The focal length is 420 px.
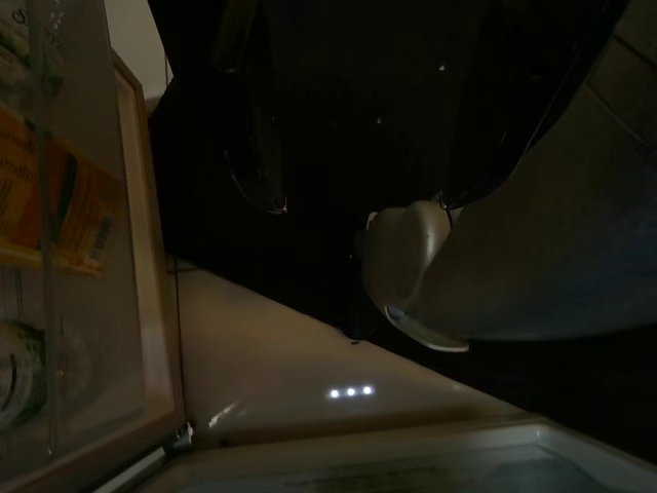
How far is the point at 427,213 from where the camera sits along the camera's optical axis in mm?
299

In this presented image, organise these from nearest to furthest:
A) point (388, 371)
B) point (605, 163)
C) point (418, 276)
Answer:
1. point (605, 163)
2. point (418, 276)
3. point (388, 371)

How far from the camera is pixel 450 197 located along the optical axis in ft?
0.358

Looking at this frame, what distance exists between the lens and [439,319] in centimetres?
26.4

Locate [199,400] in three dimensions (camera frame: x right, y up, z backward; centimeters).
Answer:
(-20.1, -24.7, -64.8)

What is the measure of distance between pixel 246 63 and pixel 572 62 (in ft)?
0.172

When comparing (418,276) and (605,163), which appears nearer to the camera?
(605,163)

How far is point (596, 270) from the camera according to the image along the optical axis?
0.130 metres

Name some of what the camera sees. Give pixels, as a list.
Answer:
- open door bin (132, 309)

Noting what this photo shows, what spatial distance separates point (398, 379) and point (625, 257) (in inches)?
22.65

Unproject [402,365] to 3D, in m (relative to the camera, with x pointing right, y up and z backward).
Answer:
(0.117, -0.195, -0.656)

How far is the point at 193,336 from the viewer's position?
65.4cm

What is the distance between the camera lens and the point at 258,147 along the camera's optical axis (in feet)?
0.273

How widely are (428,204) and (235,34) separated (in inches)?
11.11

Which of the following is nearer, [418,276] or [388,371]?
[418,276]

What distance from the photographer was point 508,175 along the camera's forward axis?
9.1 cm

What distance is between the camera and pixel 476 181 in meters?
0.094
